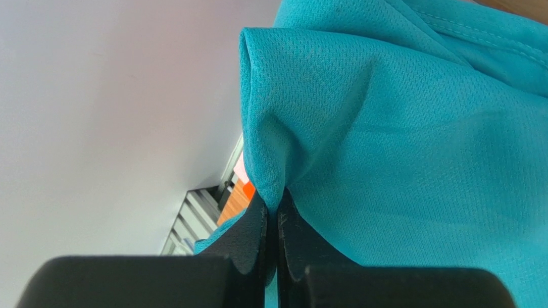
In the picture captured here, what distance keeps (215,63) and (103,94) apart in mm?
110

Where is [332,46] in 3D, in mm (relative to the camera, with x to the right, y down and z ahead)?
(24, -44, 132)

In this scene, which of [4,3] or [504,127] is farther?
[4,3]

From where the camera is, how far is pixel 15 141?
260 mm

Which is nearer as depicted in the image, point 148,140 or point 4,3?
point 4,3

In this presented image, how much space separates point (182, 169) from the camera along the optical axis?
416 millimetres

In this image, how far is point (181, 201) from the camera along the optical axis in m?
0.46

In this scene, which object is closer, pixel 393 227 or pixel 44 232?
pixel 393 227

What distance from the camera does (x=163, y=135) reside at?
355 mm

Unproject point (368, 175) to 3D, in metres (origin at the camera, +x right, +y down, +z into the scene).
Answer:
(0.047, 0.011, 0.164)

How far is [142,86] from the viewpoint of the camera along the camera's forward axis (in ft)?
0.99

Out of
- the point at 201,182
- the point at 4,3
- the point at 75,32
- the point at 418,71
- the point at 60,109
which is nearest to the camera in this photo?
the point at 418,71

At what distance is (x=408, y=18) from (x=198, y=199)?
362 millimetres

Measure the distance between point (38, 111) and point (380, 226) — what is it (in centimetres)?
26.6

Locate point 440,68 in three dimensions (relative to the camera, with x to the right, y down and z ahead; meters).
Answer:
(0.076, -0.039, 0.148)

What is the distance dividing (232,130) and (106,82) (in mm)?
173

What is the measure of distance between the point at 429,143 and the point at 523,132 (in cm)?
4.6

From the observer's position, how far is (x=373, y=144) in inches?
6.32

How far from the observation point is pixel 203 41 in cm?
31.0

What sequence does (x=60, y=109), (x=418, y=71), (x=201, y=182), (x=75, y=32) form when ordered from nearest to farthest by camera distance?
(x=418, y=71), (x=75, y=32), (x=60, y=109), (x=201, y=182)

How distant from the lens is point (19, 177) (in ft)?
0.93

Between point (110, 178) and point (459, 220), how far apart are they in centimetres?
32.5

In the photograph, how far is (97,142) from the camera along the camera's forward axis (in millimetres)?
309
